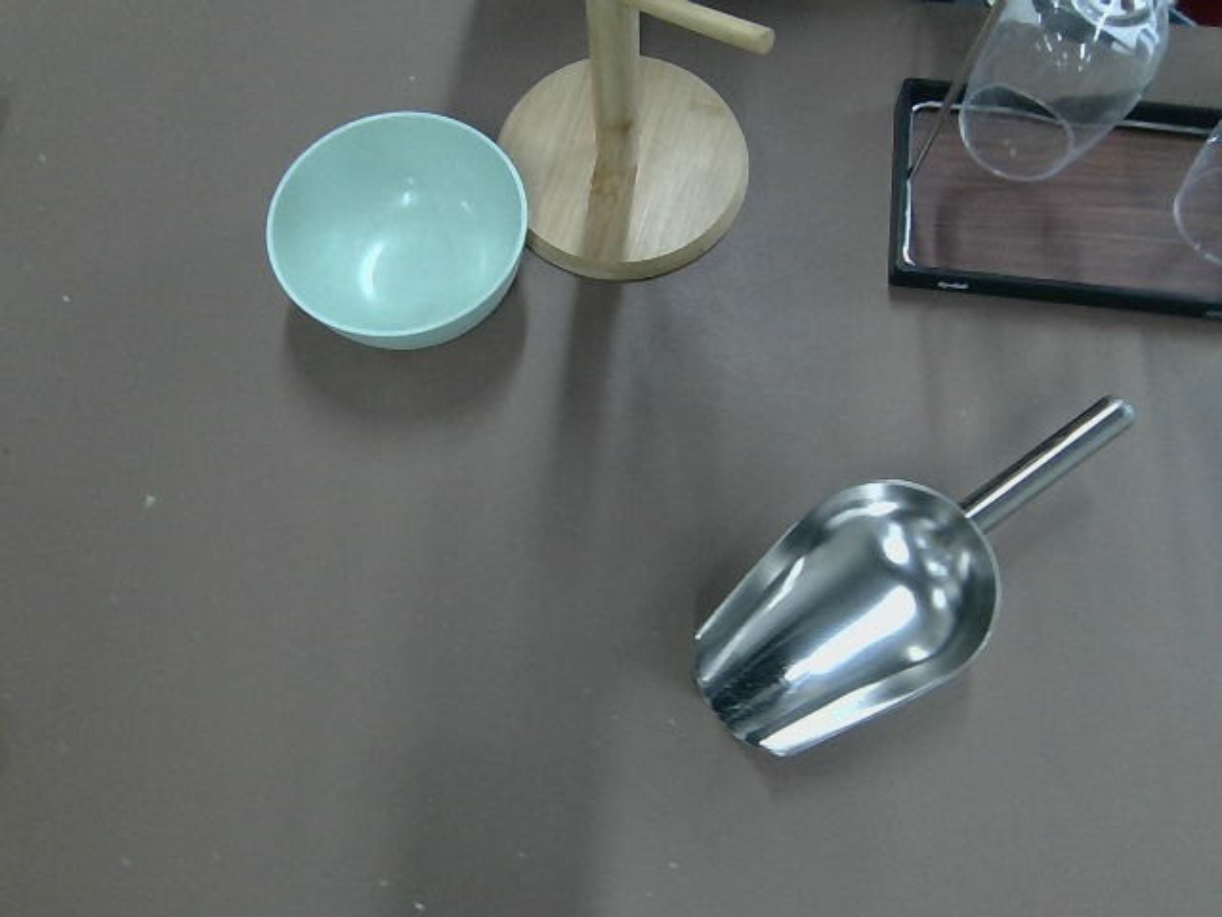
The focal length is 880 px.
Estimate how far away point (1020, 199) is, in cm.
51.0
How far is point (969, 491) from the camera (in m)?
0.460
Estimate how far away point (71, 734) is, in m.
0.431
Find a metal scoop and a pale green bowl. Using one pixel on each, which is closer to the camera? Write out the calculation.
Metal scoop: at (867, 606), depth ~ 41.7 cm
Pale green bowl: at (396, 218), depth ~ 50.1 cm
Depths: 41.7 < 50.1
Answer: metal scoop
